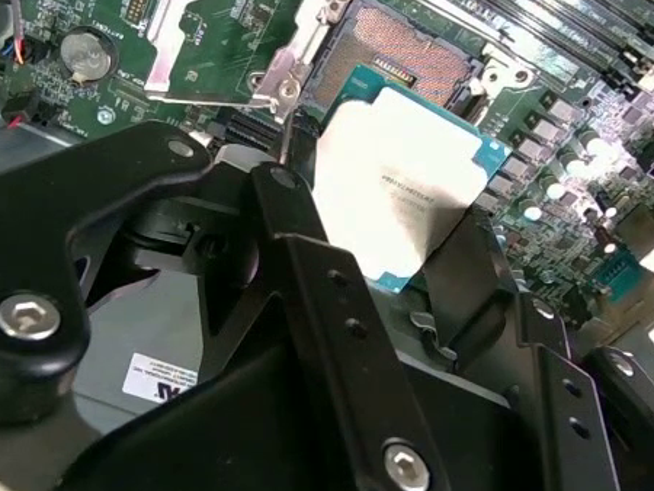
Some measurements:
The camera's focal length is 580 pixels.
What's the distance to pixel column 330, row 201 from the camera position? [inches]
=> 5.8 inches
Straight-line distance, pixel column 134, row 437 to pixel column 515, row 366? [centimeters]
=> 7.0 centimeters
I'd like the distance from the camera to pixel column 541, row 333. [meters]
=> 0.113 meters
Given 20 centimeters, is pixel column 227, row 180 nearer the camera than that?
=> Yes
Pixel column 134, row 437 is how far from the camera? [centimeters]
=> 6.1 centimeters
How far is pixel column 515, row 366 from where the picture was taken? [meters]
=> 0.104 meters
